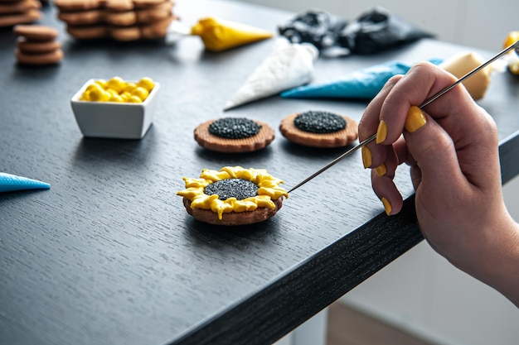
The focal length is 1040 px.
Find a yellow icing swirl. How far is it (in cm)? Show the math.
Position in the image: (233, 203)
Opposite edges: (177, 193), (283, 189)
Apparent size = sqrt((283 - 177)^2 + (193 - 189)^2) = 106 px
True size ≈ 6.8 cm
Distance = focal length * true size / apparent size = 1040 * 6.8 / 106 = 66.7 cm
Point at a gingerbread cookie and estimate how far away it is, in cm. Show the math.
Position in the image: (233, 196)
Opposite edges: (177, 194), (288, 194)
Apparent size = 288 - 177 = 111 px
True size ≈ 6.9 cm
Distance = focal length * true size / apparent size = 1040 * 6.9 / 111 = 64.6 cm
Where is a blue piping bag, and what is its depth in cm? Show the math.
Position in the image: (354, 83)
Opposite edges: (283, 97), (442, 60)
Apparent size = sqrt((442 - 283)^2 + (97 - 60)^2) = 163 px
True size ≈ 13.3 cm
Distance = focal length * true size / apparent size = 1040 * 13.3 / 163 = 84.9 cm
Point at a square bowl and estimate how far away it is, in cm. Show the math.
Position in the image: (113, 116)
Opposite edges: (74, 115), (152, 116)
Apparent size = sqrt((152 - 74)^2 + (116 - 115)^2) = 78 px
True size ≈ 5.8 cm
Distance = focal length * true size / apparent size = 1040 * 5.8 / 78 = 77.3 cm
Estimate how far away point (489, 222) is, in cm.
65.3
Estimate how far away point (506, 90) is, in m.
0.873
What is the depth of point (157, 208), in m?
0.665
